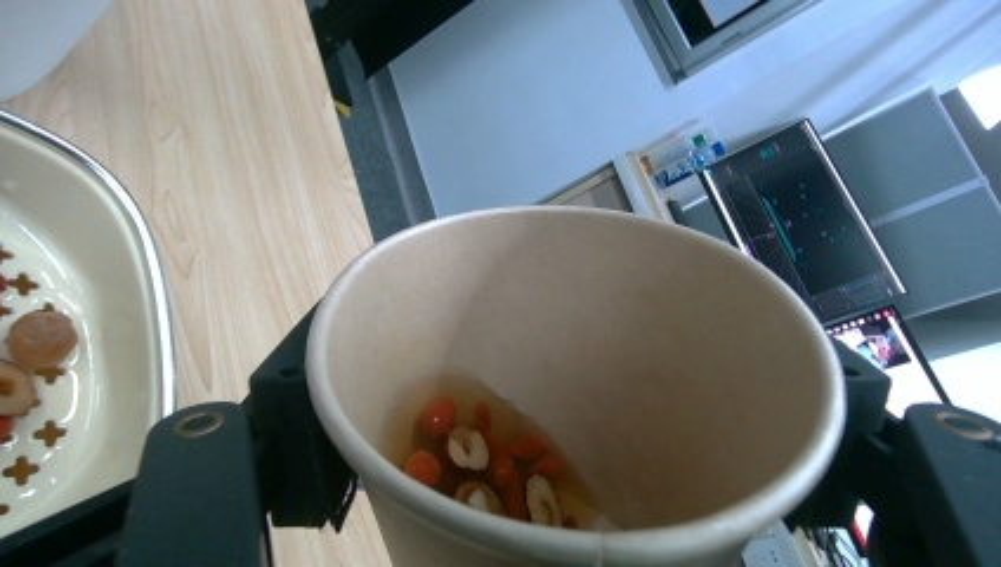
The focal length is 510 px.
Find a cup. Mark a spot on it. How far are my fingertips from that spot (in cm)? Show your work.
Where the fingertips would meet: pixel (539, 313), depth ≈ 11.2 cm
Cup: pixel (640, 339), depth ≈ 10.6 cm
Forward = object depth − fingertip depth = 10.6 − 11.2 = -0.6 cm
Right of the fingertips ≈ 2.1 cm
Down from the fingertips ≈ 0.5 cm
Distance = √(forward² + right² + down²) = √((-0.6)² + 2.1² + 0.5²) = 2.2 cm
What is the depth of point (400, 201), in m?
1.675
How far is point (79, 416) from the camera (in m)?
0.152
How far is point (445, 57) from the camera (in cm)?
170.1
